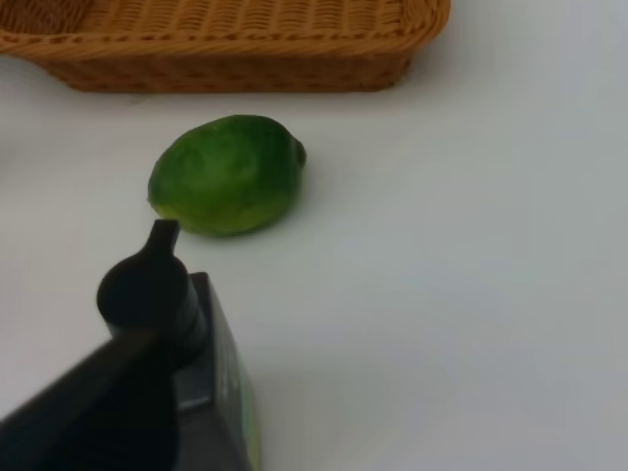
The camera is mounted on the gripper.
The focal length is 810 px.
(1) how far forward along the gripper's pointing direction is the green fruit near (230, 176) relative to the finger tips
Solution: About 12.1 inches
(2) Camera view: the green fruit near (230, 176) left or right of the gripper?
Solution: Left
